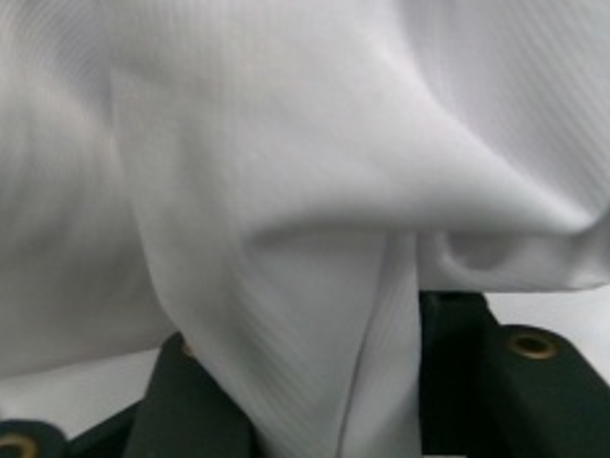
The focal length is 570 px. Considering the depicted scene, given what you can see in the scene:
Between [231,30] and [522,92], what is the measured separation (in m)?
0.031

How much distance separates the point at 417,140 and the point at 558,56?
1.8 cm

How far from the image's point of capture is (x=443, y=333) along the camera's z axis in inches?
2.87

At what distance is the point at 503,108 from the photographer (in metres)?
0.062

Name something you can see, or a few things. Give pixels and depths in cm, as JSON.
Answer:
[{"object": "fabric", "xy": [286, 174], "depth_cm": 5.5}]

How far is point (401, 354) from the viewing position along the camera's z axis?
0.071 m

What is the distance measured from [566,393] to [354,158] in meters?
0.034

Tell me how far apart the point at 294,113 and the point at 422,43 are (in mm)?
17

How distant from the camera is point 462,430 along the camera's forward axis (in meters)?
0.075

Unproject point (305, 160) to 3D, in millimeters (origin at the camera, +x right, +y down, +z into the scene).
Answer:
(0, -7, 55)

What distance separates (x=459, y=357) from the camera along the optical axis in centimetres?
7.4

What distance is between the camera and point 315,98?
0.178ft

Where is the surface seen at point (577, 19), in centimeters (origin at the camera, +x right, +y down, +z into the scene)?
(2.7, -2.1, 5.8)

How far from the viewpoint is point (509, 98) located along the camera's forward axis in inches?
2.43

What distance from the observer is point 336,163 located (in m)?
0.055
